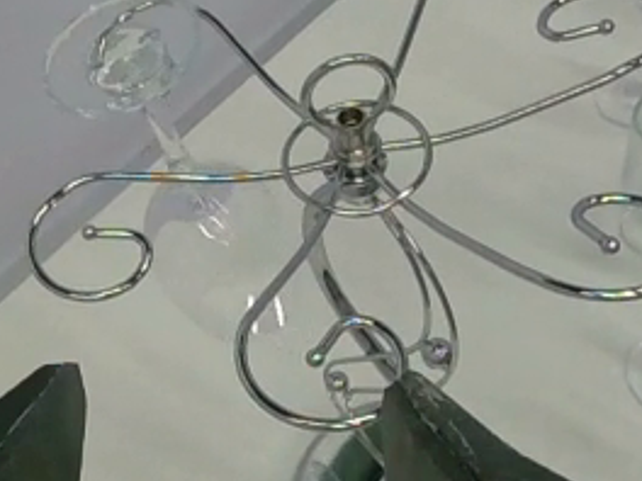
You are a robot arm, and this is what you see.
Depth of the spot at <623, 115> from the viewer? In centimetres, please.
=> 80.4 cm.
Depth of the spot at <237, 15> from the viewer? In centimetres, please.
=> 89.8 cm.
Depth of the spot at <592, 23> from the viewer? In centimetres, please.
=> 88.4 cm.
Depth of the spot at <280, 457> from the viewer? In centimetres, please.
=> 63.9 cm.
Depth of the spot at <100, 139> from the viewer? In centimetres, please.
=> 82.1 cm.
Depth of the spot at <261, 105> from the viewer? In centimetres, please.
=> 87.1 cm.
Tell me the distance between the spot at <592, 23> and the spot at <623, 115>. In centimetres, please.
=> 12.3 cm.
